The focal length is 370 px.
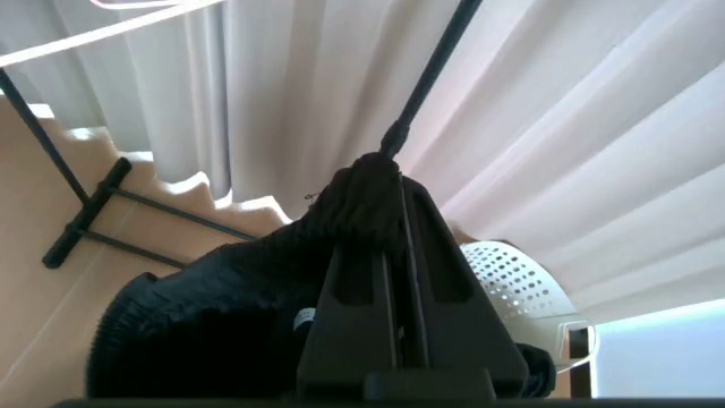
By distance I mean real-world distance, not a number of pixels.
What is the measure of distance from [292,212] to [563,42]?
0.931 meters

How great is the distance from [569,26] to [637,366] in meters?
1.128

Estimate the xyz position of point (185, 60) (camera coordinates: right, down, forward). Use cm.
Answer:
(-42.2, -34.6, 86.5)

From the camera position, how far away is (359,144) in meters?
0.913

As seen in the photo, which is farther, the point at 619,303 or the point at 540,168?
the point at 619,303

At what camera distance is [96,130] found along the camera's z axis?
4.171 feet

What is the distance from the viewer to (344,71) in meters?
0.733

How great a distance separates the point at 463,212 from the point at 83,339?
1113 millimetres

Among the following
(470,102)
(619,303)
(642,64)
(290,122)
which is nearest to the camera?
(642,64)

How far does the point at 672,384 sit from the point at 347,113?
116.7 cm

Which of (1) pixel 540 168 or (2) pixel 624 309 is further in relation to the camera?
(2) pixel 624 309

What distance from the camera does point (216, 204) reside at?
128.1 centimetres

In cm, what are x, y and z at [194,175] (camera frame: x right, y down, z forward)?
(-58.7, -10.5, 127.6)

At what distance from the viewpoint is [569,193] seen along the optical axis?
811 mm

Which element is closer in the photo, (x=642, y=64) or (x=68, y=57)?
(x=642, y=64)

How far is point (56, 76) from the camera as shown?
3.418ft

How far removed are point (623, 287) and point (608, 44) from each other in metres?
0.848

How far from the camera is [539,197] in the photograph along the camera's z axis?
850 millimetres

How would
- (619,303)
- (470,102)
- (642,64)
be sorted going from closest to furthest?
(642,64) < (470,102) < (619,303)

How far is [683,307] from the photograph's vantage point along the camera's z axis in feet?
3.428

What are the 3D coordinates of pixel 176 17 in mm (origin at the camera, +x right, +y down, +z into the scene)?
(-396, -401, 771)

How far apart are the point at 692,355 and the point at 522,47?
3.338ft

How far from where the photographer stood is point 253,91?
2.704 ft
